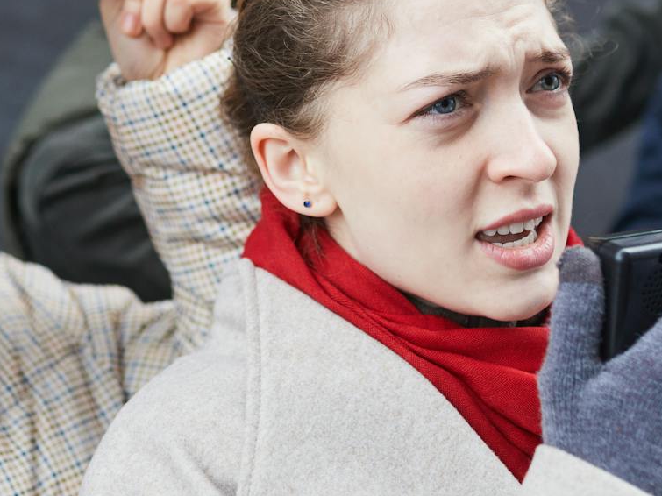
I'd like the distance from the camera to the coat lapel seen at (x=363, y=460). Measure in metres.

1.31 m

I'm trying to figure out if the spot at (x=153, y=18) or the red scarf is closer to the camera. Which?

the red scarf

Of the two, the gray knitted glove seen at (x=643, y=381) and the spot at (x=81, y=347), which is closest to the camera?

the gray knitted glove seen at (x=643, y=381)

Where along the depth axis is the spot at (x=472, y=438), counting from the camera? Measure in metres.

1.32 m

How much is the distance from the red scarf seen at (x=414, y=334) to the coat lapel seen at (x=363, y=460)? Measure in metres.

0.09 m

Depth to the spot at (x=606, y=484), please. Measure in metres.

1.17 m

